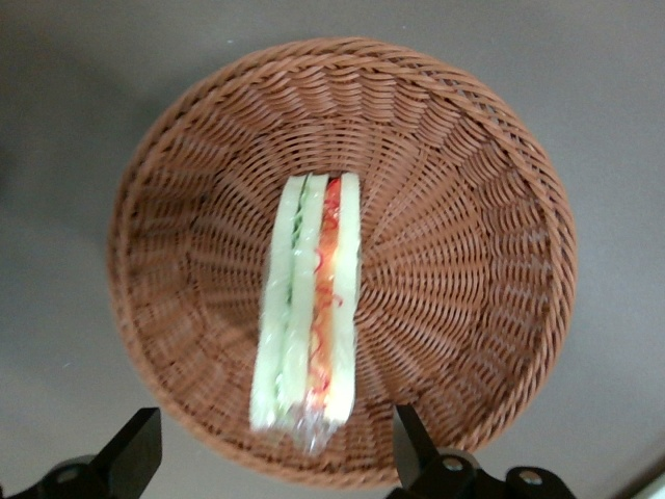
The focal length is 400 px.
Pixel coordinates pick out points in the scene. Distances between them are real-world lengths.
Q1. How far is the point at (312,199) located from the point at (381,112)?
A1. Roughly 71 millimeters.

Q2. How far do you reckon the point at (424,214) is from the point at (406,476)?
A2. Roughly 182 millimeters.

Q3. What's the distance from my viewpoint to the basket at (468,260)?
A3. Roughly 282 millimeters.

